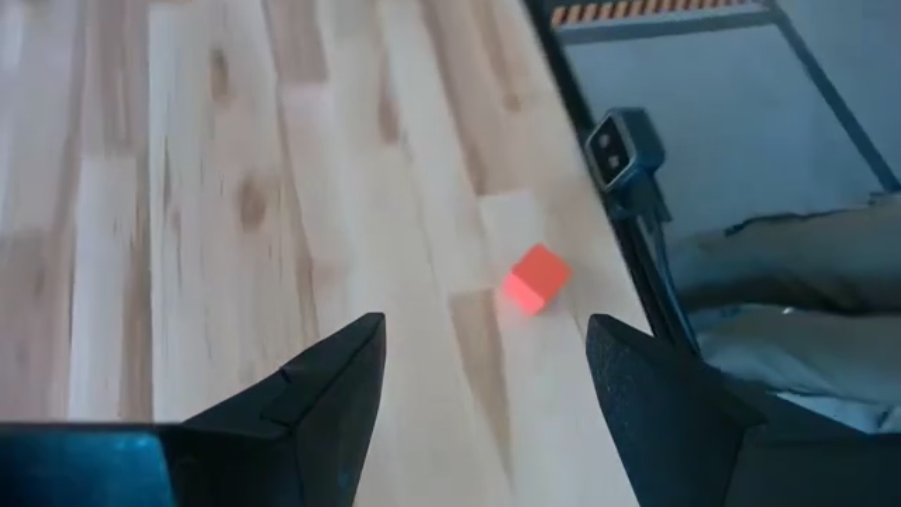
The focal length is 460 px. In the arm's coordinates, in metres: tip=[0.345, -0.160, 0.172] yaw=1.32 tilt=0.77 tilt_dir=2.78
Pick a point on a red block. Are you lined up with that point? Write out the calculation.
Red block: at (535, 276)
Spot straight below the gripper: (440, 412)
Gap right in the image ≈ 0.056 m
Gap up in the image ≈ 0.077 m
Image right, in the arm's axes = (cos(yaw), sin(yaw)) = (cos(1.32), sin(1.32)) = (0.248, 0.969)
Image up, in the arm's axes = (-sin(yaw), cos(yaw)) = (-0.969, 0.248)
Move = gap right × image right + gap up × image up = 0.056 × (0.248, 0.969) + 0.077 × (-0.969, 0.248) = (-0.061, 0.073) m
Goal = tip + move = (0.345, -0.160) + (-0.061, 0.073) = (0.284, -0.087) m
Length of the move = √((-0.061)² + 0.073²) = 0.095 m
Lined up (within 0.02 m)? 0.095 ≥ 0.02, so no
